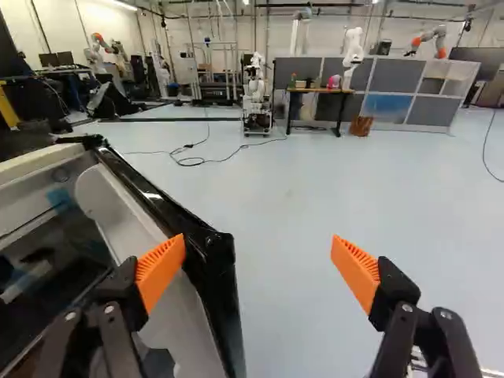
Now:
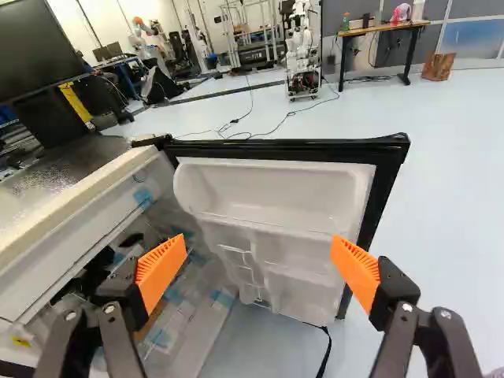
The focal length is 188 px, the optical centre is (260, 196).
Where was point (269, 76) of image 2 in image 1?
[228, 112]
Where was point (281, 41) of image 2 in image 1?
[241, 85]
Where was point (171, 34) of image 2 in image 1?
[133, 56]
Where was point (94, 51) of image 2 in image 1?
[41, 56]
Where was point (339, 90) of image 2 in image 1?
[287, 133]
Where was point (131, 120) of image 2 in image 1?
[69, 130]
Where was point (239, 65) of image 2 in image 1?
[200, 98]
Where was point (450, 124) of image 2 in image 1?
[367, 169]
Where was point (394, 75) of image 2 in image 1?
[329, 128]
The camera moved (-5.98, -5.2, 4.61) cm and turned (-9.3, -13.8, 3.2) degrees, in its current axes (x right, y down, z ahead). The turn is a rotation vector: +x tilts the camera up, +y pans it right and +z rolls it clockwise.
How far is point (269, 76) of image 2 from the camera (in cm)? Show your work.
In image 1: (228, 112)
Lens distortion: small
Without the rotation = (228, 112) rotated by (9.3, 13.8, -3.2) degrees = (267, 75)
Shift in x = 267 - 269 = -2 px, too small to triangulate
Depth by eye ≈ 471.6 cm
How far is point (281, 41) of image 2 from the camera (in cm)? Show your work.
In image 1: (241, 85)
Lens distortion: small
Without the rotation = (241, 85) rotated by (9.3, 13.8, -3.2) degrees = (279, 39)
Shift in x = 279 - 281 = -2 px, too small to triangulate
Depth by eye ≈ 516.2 cm
